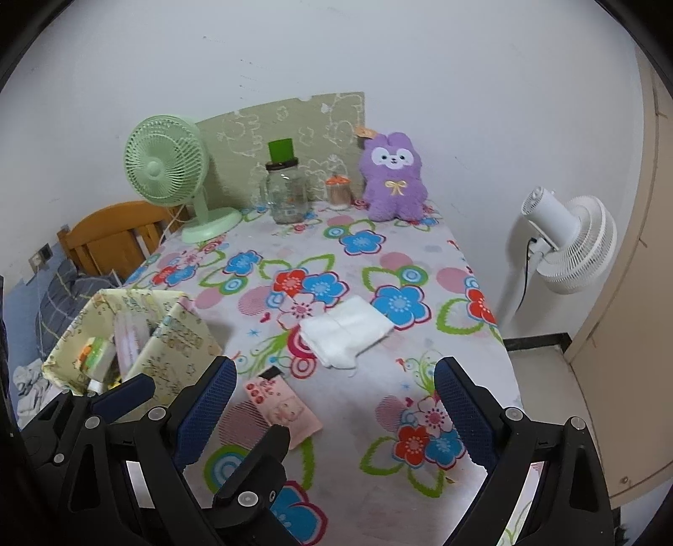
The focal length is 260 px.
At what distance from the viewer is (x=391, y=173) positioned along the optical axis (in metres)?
0.491

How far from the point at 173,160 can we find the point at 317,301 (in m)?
0.405

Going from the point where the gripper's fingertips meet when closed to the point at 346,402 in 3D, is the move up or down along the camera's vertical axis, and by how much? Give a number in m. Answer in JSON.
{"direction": "down", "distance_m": 0.074}

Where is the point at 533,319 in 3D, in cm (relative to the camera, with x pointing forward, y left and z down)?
(88.0, -87.1, 13.7)

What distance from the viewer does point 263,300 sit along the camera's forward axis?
0.366 meters

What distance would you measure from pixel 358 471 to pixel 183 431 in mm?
173

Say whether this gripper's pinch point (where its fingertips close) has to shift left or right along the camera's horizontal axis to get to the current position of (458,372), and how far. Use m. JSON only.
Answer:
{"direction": "right", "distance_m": 0.050}

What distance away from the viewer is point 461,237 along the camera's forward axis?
0.691 m

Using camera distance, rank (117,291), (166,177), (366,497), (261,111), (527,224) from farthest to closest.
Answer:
(527,224) → (261,111) → (166,177) → (117,291) → (366,497)

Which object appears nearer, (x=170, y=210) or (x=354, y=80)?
(x=354, y=80)

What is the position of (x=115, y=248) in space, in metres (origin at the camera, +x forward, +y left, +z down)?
(0.776, 0.900, -0.165)

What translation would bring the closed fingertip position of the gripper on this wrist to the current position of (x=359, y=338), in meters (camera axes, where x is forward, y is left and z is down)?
(0.134, -0.025, 0.015)

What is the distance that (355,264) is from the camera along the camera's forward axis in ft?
1.355

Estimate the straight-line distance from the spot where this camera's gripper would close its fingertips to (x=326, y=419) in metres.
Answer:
0.127

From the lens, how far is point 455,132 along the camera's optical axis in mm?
510

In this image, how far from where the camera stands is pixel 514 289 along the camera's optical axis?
2.561 ft

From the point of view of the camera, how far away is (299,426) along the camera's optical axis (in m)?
0.209

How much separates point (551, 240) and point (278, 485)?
28.20 inches

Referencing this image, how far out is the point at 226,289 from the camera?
39.6 cm

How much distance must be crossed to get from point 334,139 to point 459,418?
639mm

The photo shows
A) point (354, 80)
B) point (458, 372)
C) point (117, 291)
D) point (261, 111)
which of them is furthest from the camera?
point (261, 111)

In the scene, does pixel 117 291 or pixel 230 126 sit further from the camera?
pixel 230 126

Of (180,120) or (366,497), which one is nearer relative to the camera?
(366,497)

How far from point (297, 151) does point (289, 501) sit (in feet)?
2.236

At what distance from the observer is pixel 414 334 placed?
29.0 centimetres

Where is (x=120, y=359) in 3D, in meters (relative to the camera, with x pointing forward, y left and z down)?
(0.196, 0.224, 0.075)

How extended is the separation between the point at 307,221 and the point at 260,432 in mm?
456
